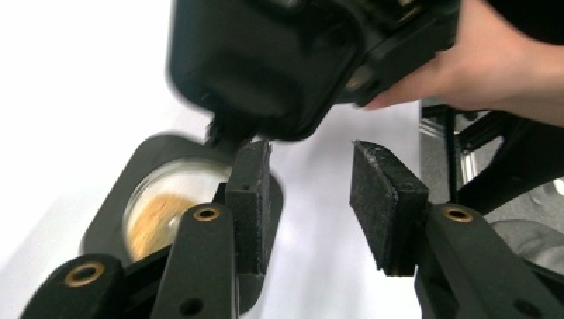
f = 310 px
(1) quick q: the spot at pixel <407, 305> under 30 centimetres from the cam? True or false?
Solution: true
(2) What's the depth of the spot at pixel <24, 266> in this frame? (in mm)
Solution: It's about 171 millimetres away.
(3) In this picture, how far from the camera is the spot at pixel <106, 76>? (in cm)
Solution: Around 24.3 centimetres.
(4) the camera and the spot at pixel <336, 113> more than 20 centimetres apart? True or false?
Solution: true
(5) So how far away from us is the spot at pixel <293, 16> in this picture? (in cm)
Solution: Roughly 10.9 centimetres.
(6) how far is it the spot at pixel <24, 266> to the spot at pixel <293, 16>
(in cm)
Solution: That's roughly 19.7 centimetres.
